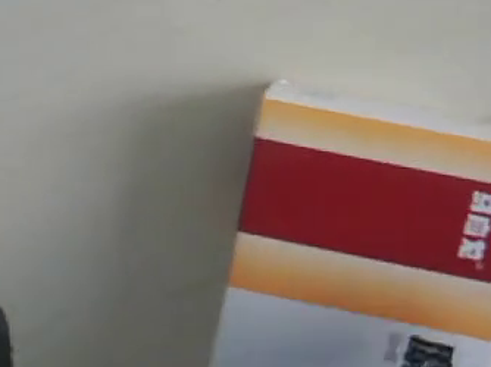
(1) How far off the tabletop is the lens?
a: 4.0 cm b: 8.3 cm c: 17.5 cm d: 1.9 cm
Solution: c
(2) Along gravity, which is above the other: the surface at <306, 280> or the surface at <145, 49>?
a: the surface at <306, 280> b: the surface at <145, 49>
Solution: a
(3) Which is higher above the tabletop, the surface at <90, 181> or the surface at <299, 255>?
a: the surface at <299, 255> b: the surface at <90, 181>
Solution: a
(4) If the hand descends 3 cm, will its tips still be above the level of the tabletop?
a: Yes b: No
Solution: a
